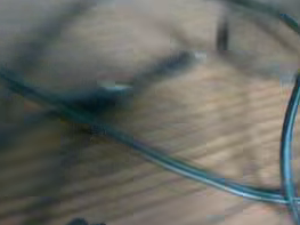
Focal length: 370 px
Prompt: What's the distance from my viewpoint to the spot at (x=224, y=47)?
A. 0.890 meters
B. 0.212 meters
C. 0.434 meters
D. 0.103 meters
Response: B.

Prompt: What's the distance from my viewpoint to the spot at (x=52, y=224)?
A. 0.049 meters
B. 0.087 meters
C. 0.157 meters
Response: C.

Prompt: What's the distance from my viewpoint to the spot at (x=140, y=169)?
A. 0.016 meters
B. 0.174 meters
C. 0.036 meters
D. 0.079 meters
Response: B.

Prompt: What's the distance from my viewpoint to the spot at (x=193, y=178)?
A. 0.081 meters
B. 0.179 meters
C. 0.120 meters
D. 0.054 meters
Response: B.

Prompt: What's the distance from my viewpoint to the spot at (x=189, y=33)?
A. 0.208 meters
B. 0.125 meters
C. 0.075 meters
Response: A.

